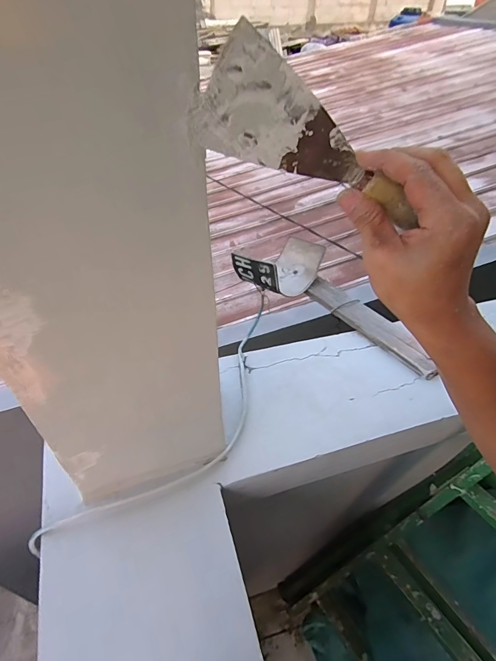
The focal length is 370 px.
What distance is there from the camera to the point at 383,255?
24.6cm

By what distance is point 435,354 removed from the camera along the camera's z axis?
0.893 ft

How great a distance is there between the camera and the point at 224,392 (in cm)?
59.5

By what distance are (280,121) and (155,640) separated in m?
0.501

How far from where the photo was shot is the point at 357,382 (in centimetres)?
62.8

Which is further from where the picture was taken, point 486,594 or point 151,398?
point 486,594

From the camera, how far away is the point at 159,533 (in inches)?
18.14

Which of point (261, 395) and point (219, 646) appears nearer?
point (219, 646)

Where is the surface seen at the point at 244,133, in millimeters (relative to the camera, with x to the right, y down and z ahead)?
(-2, -130, 241)

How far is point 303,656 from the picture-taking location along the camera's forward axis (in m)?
1.071

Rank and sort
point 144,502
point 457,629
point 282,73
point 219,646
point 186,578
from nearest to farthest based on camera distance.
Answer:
point 282,73, point 219,646, point 186,578, point 144,502, point 457,629

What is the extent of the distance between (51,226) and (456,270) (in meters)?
0.273

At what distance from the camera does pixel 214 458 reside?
1.692 feet

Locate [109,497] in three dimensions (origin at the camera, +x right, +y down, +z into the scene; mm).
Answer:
(-182, 218, 480)

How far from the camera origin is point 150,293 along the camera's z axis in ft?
1.046

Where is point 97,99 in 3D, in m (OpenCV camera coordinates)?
(-0.092, -0.142, 0.226)

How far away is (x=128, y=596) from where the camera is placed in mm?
410

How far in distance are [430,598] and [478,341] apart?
77.2 cm

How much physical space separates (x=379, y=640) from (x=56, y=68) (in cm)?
109.5

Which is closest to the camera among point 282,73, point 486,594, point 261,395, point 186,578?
point 282,73

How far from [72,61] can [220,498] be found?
0.469 meters

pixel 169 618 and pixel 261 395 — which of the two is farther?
pixel 261 395

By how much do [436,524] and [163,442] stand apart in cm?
85.0
